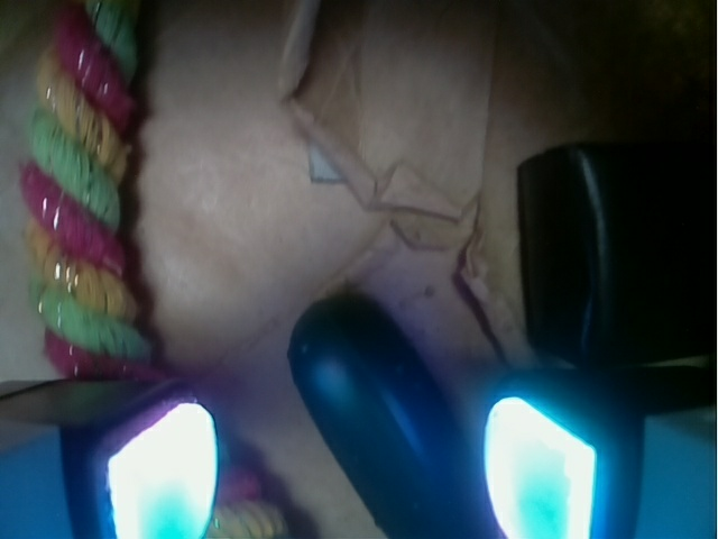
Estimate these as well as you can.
* **depth at the pickle @ (x=376, y=417) (millimetres):** 68
* **camera depth of the black block @ (x=611, y=253) (millimetres):** 64
* **straight-line distance the pickle @ (x=376, y=417) to the black block @ (x=611, y=253) (millimetres):** 52
* **estimated depth of pixel (x=282, y=446) (millimetres):** 87
* **pixel (x=192, y=85) camera range (millimetres):** 76
* **pixel (x=111, y=329) distance to camera (millimetres):** 70
* **pixel (x=57, y=37) z-depth (millimetres):** 61
